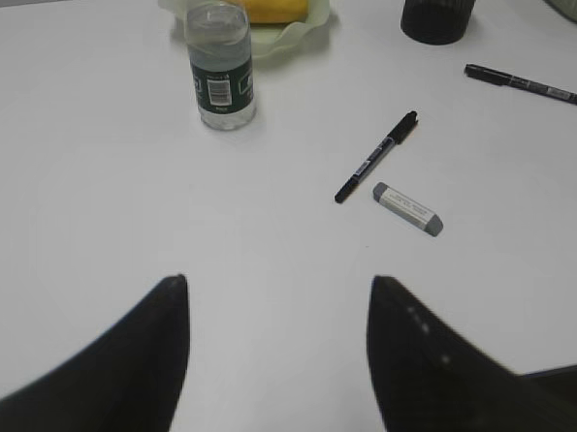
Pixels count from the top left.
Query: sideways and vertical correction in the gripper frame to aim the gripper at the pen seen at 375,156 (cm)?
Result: right by 9.9 cm and down by 6.9 cm
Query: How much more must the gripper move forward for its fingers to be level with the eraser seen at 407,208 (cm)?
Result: 27.6 cm
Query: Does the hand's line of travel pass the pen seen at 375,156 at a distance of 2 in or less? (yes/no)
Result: no
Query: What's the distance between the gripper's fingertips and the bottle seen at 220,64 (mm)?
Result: 340 mm
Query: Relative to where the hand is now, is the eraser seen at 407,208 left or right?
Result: right
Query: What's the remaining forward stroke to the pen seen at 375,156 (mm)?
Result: 334 mm
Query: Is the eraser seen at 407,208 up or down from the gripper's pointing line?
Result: down
